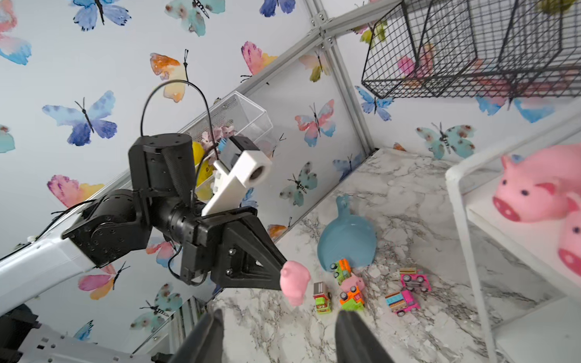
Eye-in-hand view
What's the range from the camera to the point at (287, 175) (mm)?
838 mm, roughly.
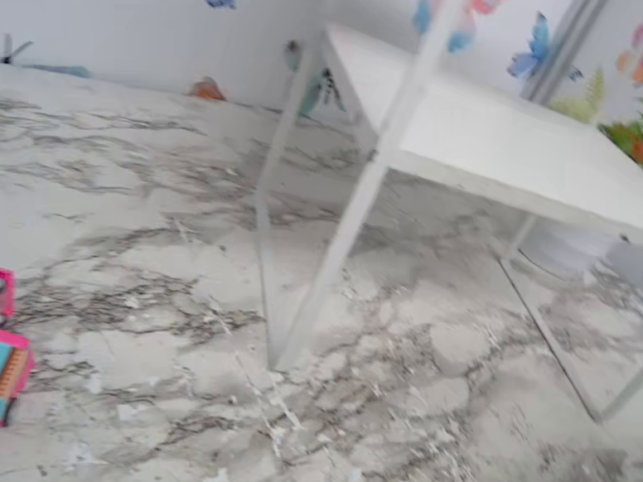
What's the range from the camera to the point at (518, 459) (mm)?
384 mm, roughly.
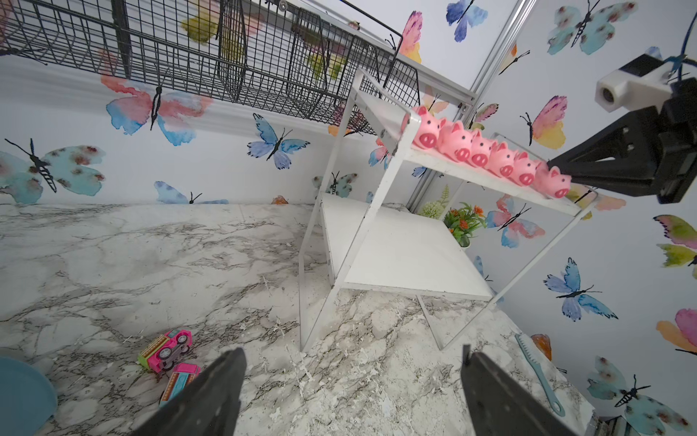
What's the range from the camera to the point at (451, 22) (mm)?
571 mm, roughly.
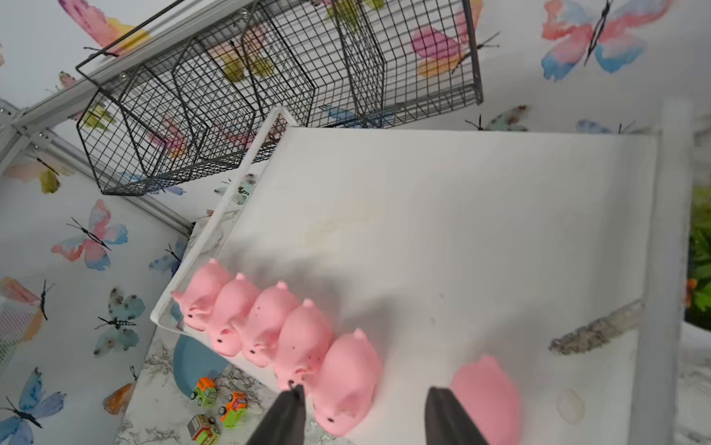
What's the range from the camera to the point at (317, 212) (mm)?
257 mm, roughly.
